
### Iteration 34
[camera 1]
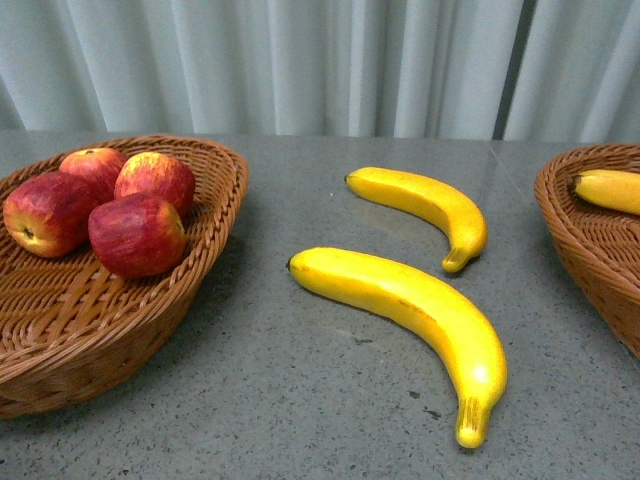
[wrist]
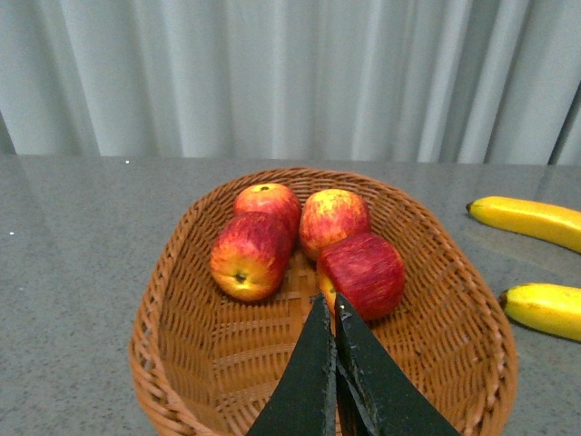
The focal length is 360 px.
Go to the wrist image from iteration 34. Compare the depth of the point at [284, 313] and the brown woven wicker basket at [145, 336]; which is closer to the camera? the brown woven wicker basket at [145, 336]
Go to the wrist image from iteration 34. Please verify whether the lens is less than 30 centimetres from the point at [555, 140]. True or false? false

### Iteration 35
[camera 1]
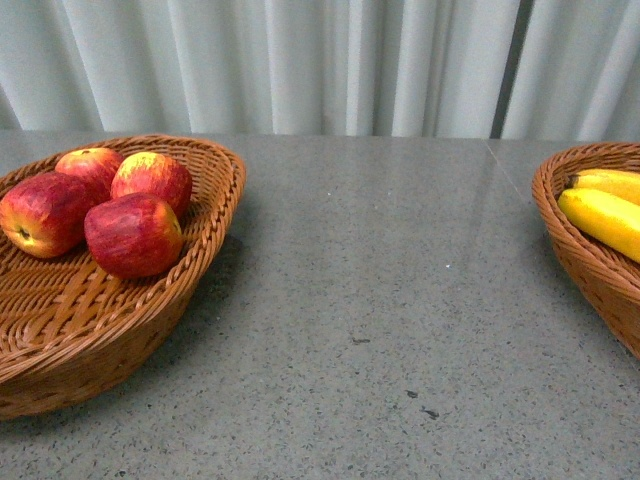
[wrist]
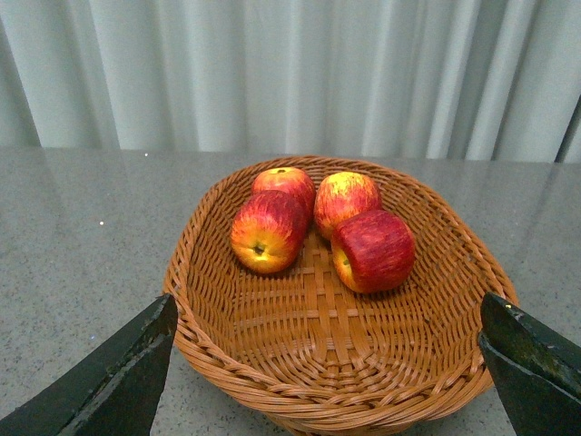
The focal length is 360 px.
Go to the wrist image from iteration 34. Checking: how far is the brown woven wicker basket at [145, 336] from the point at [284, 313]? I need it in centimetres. roughly 12.4 centimetres
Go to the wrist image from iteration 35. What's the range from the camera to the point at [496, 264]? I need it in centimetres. roughly 26.3 centimetres
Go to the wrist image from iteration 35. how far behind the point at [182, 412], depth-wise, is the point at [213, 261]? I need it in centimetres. roughly 8.0 centimetres
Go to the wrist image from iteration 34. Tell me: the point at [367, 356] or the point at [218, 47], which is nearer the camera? the point at [367, 356]
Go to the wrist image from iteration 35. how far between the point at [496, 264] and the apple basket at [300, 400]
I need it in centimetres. roughly 18.2 centimetres
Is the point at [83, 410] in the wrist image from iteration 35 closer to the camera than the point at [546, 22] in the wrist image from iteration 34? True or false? true
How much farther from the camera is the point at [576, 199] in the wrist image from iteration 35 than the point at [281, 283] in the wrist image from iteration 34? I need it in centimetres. 18.5 centimetres
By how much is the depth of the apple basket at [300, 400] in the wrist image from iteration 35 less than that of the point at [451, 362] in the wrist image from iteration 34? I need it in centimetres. 7.1 centimetres
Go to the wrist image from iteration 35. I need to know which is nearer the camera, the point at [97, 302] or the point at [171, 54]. the point at [97, 302]
